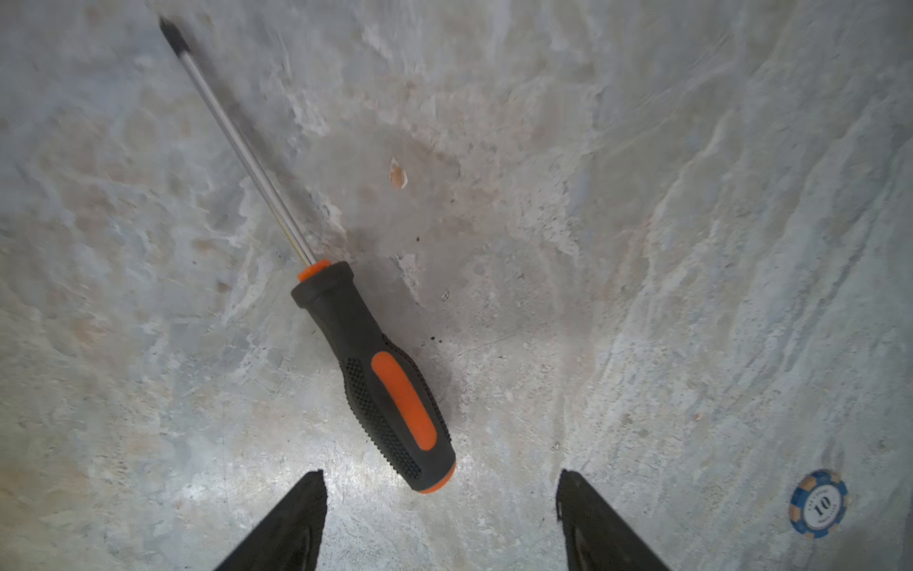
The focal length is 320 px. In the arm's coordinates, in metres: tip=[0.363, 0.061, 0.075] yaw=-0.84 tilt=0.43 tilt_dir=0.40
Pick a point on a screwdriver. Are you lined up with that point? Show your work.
Screwdriver: at (388, 393)
Going straight down, the gripper lands at: (436, 427)
Error right in the picture ≈ -0.018 m
Error up in the picture ≈ 0.014 m
Picture right, in the arm's axes = (cos(yaw), sin(yaw)) = (cos(-0.84), sin(-0.84)) = (0.667, -0.745)
Picture up, in the arm's axes = (-sin(yaw), cos(yaw)) = (0.745, 0.667)
Move = error right × picture right + error up × picture up = -0.018 × (0.667, -0.745) + 0.014 × (0.745, 0.667) = (-0.002, 0.023) m
New position = tip + move = (0.363, 0.061) + (-0.002, 0.023) = (0.361, 0.084) m
Length of the move = √((-0.002)² + 0.023²) = 0.023 m
Lined up (within 0.02 m)? 0.023 ≥ 0.02, so no
